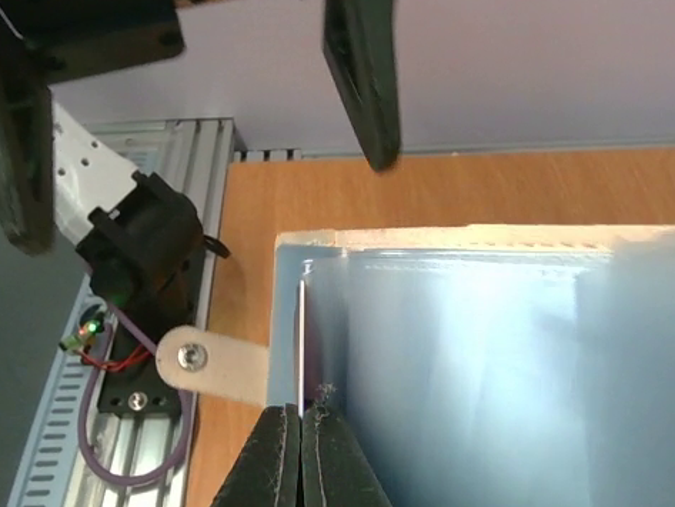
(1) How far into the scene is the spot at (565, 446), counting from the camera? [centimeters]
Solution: About 7.5 cm from the camera.
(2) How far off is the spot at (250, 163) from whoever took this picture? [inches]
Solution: Estimated at 26.6 in.
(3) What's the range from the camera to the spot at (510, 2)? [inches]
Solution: I'd say 24.7 in.
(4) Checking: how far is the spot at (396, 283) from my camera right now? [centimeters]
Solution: Looks like 9.9 cm.
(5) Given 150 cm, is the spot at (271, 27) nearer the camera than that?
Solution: Yep.
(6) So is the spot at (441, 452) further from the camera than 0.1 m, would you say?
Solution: Nope.
